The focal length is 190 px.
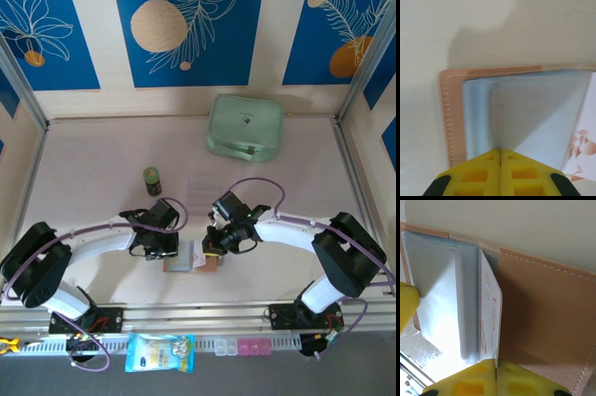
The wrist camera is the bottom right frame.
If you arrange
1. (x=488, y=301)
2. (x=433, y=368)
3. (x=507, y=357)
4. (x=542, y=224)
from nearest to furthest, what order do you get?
(x=542, y=224) → (x=488, y=301) → (x=507, y=357) → (x=433, y=368)

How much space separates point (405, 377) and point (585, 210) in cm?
35.9

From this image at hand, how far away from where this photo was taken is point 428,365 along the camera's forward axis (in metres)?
0.24

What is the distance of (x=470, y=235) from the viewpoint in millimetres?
112

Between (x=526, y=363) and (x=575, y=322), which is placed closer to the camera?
(x=575, y=322)

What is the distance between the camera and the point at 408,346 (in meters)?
0.26

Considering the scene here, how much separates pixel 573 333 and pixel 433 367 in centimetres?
19.4

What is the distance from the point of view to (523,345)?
0.12m

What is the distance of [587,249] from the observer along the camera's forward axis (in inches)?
3.06

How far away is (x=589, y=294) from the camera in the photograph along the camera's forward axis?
3.21 inches

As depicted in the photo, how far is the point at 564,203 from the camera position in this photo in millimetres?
76

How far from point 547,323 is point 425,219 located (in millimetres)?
107

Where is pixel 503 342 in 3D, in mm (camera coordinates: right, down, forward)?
(3, 30, 127)

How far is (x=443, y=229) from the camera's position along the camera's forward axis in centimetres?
12.3

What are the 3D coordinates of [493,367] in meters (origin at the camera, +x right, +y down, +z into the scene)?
(-0.002, 0.030, 0.081)

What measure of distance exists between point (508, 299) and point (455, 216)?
0.194ft

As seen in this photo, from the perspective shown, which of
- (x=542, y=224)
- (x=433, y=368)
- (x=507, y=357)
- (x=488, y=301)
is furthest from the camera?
(x=433, y=368)

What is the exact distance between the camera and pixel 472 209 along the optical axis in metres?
0.10

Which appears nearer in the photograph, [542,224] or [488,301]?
[542,224]

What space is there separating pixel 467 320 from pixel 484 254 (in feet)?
0.15

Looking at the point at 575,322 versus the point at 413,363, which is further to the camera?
the point at 413,363

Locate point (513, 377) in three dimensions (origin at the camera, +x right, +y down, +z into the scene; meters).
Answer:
(0.006, 0.030, 0.071)
